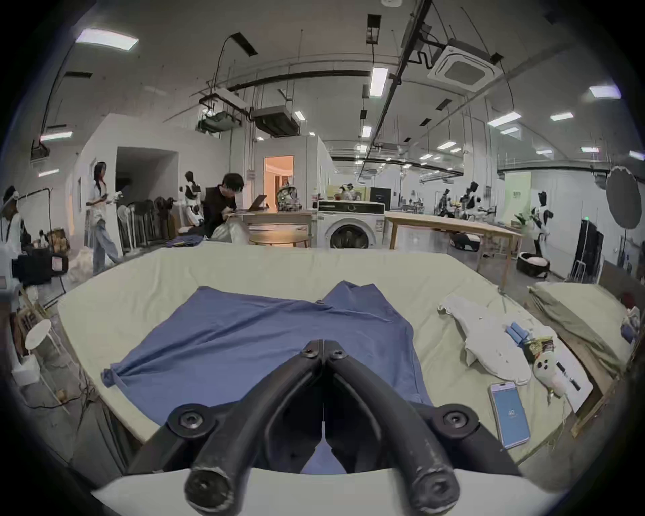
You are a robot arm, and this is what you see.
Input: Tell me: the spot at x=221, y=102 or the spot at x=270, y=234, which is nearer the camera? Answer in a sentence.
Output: It's the spot at x=270, y=234.
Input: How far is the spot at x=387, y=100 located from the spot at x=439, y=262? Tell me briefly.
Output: 514 cm or so.
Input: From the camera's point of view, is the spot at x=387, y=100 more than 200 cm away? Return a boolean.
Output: true
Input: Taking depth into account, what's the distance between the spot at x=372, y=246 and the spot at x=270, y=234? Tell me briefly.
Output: Estimated: 114 cm.
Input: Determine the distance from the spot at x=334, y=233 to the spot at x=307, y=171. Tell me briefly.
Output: Roughly 527 cm in a straight line.
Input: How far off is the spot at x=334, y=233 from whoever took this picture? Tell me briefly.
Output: Maybe 170 cm.
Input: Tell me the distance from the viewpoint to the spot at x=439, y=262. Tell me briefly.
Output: Roughly 94 cm from the viewpoint.
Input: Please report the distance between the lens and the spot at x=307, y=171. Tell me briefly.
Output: Estimated at 614 cm.
